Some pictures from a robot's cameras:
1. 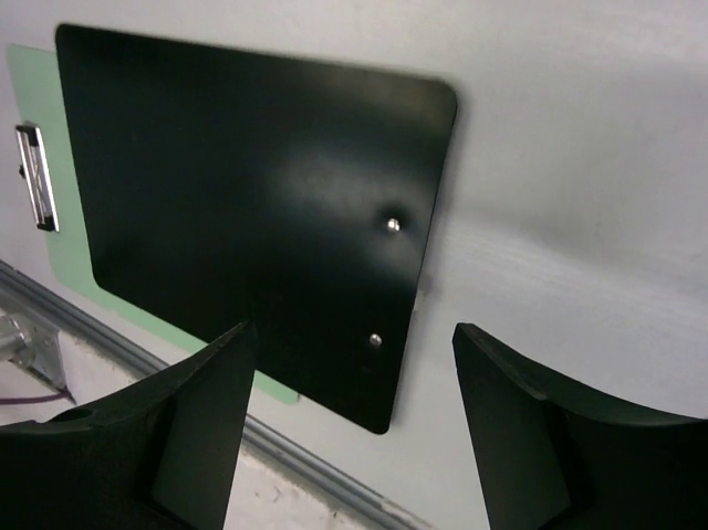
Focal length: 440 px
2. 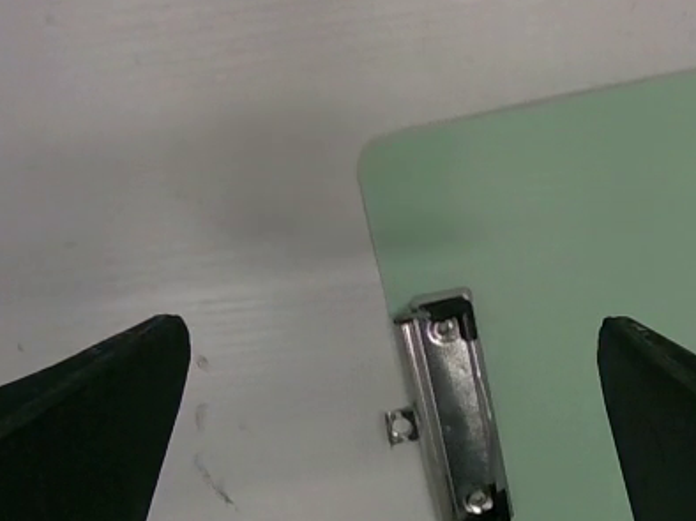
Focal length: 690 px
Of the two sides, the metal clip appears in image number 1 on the left.
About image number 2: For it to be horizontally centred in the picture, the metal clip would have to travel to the left.
